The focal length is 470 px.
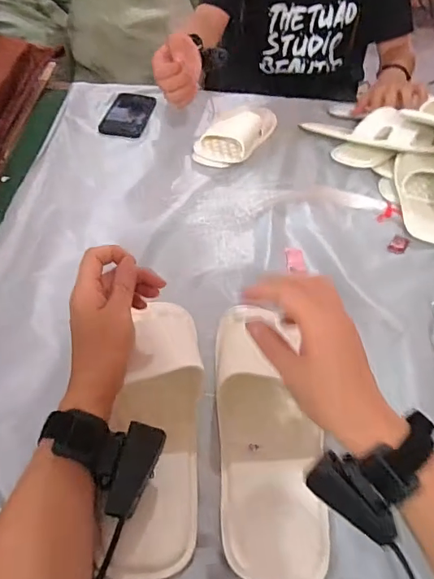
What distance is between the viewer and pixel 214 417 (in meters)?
0.474

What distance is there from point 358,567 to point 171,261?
37.9 centimetres

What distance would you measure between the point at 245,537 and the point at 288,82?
42.93 inches

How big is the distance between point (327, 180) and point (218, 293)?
1.119 feet

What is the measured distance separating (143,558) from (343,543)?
16.1 centimetres

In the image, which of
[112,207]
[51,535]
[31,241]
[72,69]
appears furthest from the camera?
[72,69]

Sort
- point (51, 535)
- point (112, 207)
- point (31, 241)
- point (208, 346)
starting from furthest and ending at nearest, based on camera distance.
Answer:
point (112, 207) > point (31, 241) > point (208, 346) > point (51, 535)

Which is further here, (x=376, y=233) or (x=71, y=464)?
(x=376, y=233)

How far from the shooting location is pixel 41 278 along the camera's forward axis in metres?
0.581

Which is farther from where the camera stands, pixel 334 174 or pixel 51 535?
pixel 334 174

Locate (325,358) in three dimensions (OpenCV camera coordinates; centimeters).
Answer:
(7.7, 4.8, 34.8)

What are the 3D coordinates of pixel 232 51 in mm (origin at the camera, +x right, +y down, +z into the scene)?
(39, -616, 1166)

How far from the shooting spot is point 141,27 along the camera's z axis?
1650 millimetres

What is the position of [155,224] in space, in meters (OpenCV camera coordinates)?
(-0.088, -0.094, 0.670)

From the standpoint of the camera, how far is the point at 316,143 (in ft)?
2.852

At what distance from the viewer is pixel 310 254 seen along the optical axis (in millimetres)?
654

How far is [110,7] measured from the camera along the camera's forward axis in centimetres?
157.8

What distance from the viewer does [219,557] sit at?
1.316 feet

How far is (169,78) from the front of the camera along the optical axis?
68.0cm

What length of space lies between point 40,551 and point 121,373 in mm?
137

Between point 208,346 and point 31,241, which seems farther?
point 31,241

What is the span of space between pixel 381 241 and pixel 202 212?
0.882 ft

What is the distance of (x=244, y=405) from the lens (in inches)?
18.63
